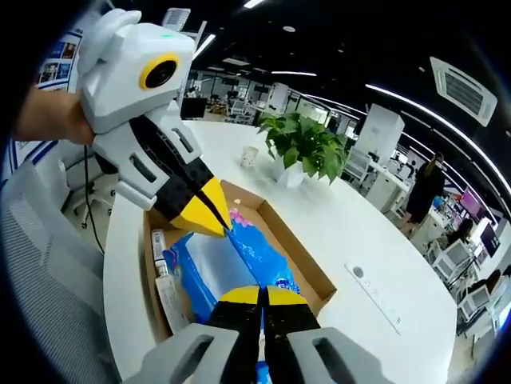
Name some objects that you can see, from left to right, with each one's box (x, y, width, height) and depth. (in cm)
brown cardboard box: [144, 181, 193, 160]; 31.8 cm
computer monitor: [180, 98, 28, 21]; 216.6 cm
white office chair: [229, 100, 16, 16]; 489.7 cm
paper cup: [241, 146, 18, 21]; 72.1 cm
green potted plant: [259, 113, 89, 74]; 55.0 cm
white office chair: [343, 149, 28, 37]; 276.8 cm
white cabinet: [366, 173, 35, 39]; 241.8 cm
white office chair: [386, 160, 15, 14]; 396.2 cm

